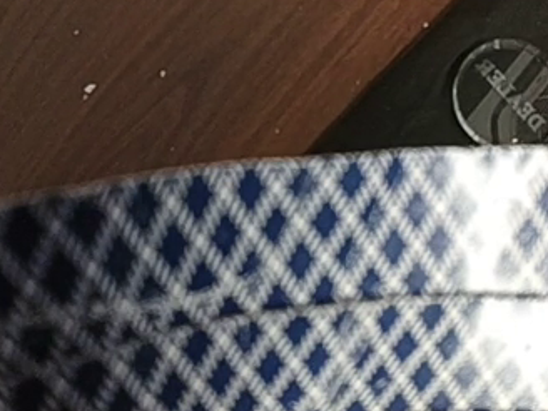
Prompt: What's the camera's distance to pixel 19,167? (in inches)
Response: That's 14.2 in.

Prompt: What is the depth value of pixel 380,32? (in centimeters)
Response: 30.1 cm from the camera.

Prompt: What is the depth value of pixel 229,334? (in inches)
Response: Pixel 229,334 sits about 1.8 in away.

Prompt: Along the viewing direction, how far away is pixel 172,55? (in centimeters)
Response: Pixel 172,55 sits about 33.7 cm away.

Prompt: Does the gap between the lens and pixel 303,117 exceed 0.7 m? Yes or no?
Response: No.

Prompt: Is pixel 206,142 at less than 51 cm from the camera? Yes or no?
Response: Yes.

